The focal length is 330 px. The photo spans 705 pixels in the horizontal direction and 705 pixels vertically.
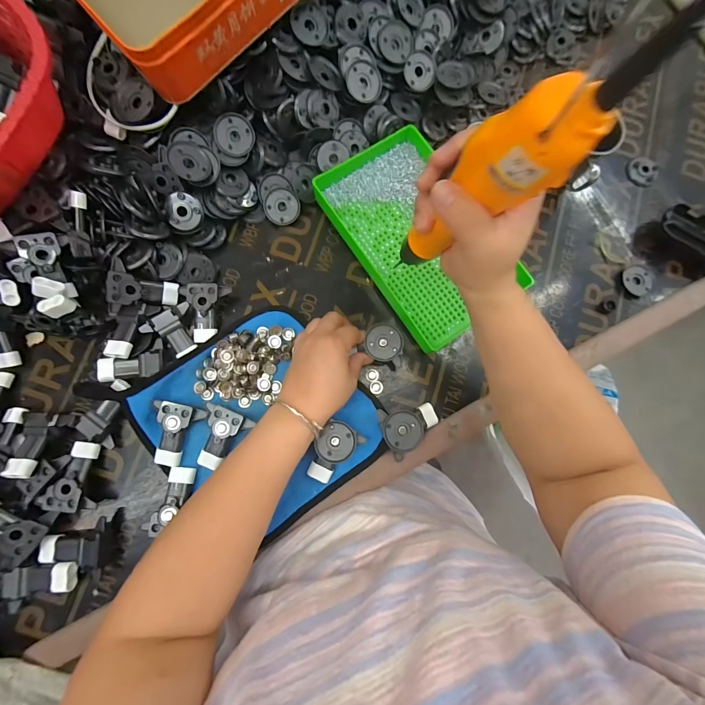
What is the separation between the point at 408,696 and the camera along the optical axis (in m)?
0.177

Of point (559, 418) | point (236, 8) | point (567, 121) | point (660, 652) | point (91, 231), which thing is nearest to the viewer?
point (567, 121)

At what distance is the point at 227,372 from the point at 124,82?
311 mm

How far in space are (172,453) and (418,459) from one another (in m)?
0.266

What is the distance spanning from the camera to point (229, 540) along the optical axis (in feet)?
0.829

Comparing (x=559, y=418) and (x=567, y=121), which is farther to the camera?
(x=559, y=418)

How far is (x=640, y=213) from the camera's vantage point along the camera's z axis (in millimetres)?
446

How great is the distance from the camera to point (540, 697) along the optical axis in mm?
165

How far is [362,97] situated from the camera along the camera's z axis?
394 mm

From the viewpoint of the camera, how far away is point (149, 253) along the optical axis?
0.364 meters

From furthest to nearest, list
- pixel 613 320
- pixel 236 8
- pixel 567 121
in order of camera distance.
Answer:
pixel 613 320 > pixel 236 8 > pixel 567 121

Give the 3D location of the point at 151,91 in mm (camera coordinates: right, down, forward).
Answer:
(-202, -263, 337)

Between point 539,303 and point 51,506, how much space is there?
581mm

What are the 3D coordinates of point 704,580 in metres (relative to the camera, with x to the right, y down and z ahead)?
(0.194, 0.125, 0.184)

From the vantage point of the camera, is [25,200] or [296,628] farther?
[25,200]

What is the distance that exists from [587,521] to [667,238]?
0.404 metres

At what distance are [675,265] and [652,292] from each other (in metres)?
0.053

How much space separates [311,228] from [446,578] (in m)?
0.383

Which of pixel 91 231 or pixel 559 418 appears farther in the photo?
pixel 91 231

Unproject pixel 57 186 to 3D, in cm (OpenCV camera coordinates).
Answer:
(-30.4, -17.1, 34.5)

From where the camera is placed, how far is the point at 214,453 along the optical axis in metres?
0.349

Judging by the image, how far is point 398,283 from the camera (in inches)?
15.74

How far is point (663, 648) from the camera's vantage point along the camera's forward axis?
0.170 meters
